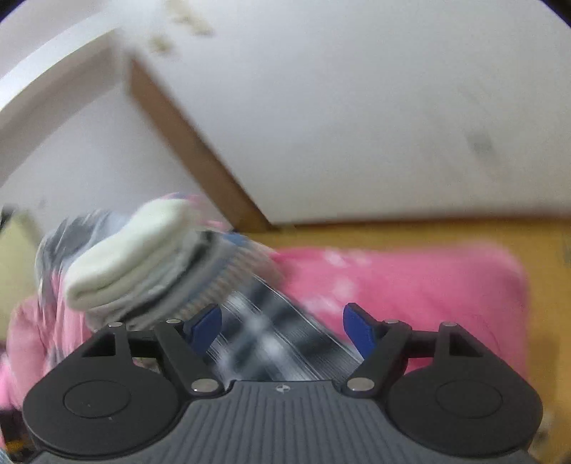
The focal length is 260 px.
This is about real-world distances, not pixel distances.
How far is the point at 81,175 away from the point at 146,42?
1601 millimetres

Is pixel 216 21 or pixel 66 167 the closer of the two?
pixel 216 21

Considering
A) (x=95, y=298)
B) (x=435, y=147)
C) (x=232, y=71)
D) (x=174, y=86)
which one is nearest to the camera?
(x=95, y=298)

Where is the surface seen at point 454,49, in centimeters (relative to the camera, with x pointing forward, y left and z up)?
(45.6, -46.3, 52.1)

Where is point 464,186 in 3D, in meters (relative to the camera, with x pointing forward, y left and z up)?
(0.765, -0.643, 0.196)

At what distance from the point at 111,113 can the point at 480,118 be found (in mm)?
3242

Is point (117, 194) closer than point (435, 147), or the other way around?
point (435, 147)

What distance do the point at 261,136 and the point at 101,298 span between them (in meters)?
1.35

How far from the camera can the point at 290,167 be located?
4.754 ft

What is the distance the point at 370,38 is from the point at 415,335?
878 mm

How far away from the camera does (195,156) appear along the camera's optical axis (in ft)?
7.33

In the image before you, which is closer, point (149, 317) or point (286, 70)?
point (149, 317)

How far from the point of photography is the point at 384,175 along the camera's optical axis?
1.02 metres

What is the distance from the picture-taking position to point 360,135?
95.4 cm

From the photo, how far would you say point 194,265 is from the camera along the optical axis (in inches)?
11.30

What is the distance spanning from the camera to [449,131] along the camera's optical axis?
66.8cm

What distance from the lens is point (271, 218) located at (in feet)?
6.89

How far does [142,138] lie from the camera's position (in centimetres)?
248.1

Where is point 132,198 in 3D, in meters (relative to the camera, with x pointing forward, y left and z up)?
(2.440, 1.592, 0.455)

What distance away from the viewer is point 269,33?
32.44 inches

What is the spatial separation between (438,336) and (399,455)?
50 mm

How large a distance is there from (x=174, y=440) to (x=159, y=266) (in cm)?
26.5

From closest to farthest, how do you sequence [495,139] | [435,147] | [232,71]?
1. [495,139]
2. [435,147]
3. [232,71]
